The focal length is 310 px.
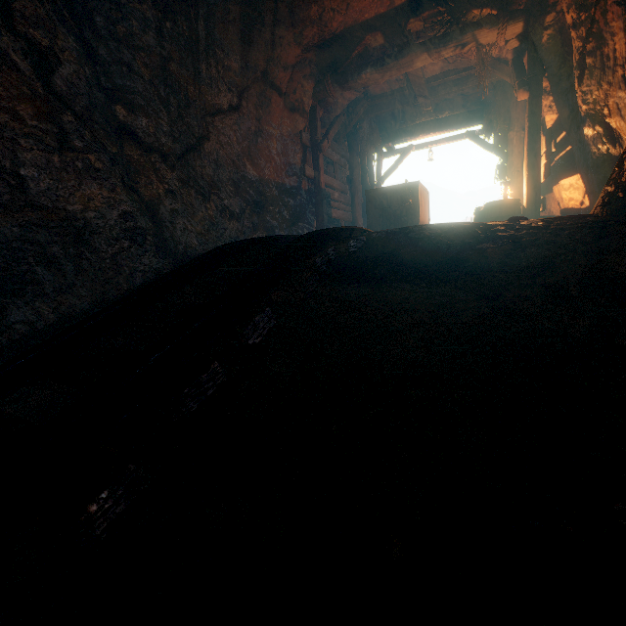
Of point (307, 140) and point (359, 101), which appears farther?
point (359, 101)

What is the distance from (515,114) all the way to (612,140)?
14.6 ft

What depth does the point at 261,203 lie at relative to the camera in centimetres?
673

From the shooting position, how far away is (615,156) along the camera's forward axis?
3986 mm

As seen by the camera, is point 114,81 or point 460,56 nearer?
point 114,81

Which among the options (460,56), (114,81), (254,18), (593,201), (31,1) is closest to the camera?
(31,1)

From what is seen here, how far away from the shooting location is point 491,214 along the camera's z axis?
6094 millimetres

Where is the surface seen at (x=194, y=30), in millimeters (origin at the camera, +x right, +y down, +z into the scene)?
(-1712, -4064, 4508)

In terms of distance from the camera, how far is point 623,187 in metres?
2.10

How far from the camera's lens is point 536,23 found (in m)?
4.90

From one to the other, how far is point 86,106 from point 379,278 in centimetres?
353

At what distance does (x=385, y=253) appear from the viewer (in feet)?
8.11

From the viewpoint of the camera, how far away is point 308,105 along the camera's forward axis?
6.82 m

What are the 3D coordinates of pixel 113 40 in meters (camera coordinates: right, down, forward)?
(-2.33, -3.19, 3.66)

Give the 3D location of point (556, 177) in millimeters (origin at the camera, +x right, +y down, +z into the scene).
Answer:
(4869, -2714, 6270)

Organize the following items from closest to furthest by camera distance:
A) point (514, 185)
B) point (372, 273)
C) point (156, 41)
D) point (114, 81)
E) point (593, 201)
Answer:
point (372, 273), point (114, 81), point (156, 41), point (593, 201), point (514, 185)

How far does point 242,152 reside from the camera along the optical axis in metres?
5.97

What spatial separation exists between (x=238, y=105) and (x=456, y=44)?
3964 mm

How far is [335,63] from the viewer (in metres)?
6.53

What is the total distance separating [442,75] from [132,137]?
7.41 meters

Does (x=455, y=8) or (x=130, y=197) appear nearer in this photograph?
(x=130, y=197)

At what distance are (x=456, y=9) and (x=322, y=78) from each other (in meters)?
2.60

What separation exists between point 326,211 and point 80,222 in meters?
5.42
